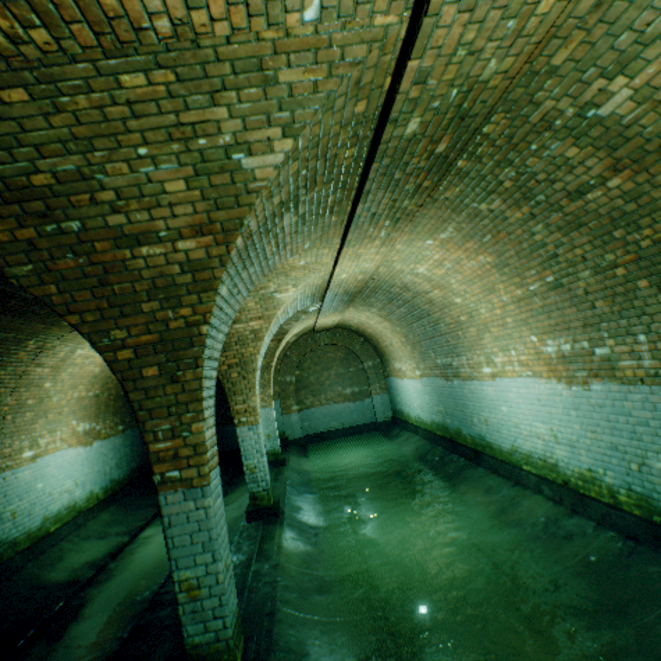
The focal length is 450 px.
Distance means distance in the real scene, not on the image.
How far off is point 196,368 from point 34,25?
249 centimetres

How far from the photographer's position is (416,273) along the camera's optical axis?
27.6 ft

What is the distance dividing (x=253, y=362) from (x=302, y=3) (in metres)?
7.03

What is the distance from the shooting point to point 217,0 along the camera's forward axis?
6.88 feet

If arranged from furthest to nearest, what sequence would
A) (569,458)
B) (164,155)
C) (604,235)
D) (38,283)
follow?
(569,458), (604,235), (38,283), (164,155)

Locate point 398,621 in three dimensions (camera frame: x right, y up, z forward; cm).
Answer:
(81, -345, 525)

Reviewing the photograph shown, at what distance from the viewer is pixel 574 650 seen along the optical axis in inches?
168

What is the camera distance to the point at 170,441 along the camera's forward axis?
3.84 m

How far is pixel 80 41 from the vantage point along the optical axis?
7.13ft

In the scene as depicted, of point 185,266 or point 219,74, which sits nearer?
point 219,74

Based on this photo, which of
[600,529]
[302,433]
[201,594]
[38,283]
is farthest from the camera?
[302,433]

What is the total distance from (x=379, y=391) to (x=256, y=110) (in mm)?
16704

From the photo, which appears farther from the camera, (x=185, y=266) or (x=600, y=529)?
(x=600, y=529)

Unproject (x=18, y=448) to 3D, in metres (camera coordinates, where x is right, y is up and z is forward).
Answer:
(-6.40, -2.44, 9.11)

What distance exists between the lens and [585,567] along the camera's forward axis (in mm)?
5272

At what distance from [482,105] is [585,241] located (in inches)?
89.7

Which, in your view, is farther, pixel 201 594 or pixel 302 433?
pixel 302 433

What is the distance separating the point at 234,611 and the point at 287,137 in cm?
398

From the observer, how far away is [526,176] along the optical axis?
4.36 metres

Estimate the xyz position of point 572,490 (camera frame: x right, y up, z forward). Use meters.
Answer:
(3.51, -2.32, 6.44)

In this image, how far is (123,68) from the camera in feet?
7.77

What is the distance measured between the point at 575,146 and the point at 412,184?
56.4 inches

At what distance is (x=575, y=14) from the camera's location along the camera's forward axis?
2.60 metres
